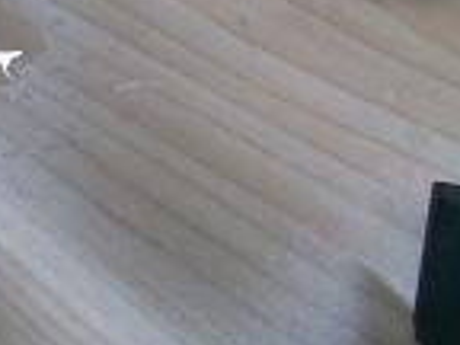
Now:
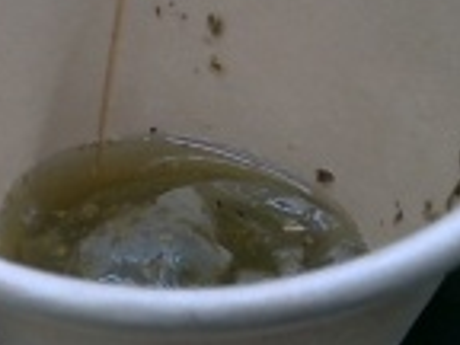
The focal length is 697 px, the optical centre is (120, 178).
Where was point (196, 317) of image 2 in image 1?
moved
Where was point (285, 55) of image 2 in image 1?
out of view
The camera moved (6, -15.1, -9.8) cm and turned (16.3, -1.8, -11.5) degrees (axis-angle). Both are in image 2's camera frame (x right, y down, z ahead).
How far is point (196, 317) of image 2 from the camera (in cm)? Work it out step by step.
In image 1: it moved, so can't triangulate
Depth ≈ 4.5 cm
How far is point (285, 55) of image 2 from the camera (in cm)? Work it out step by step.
In image 1: out of view, so can't triangulate
Depth ≈ 9.8 cm
